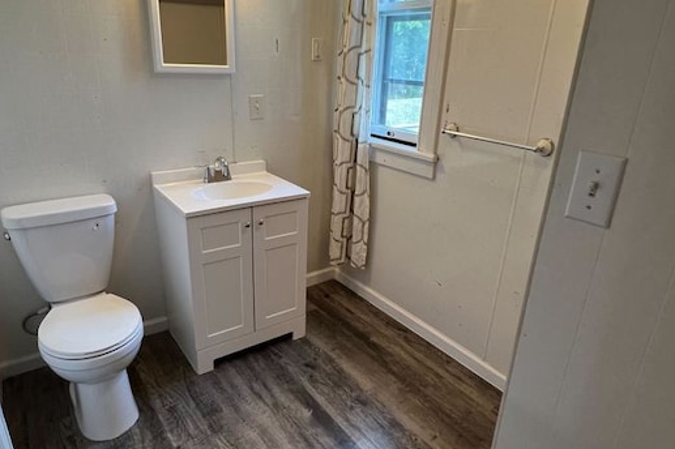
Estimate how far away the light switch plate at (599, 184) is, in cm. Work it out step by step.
Edge pixels: (604, 154), (587, 224)
True size ≈ 11.8 cm
Size in pixels = √((604 - 587)² + (224 - 154)²) = 72 px
Focal length ≈ 450 px
Depth = focal length × true size / size in pixels = 450 × 11.8 / 72 = 73.8 cm
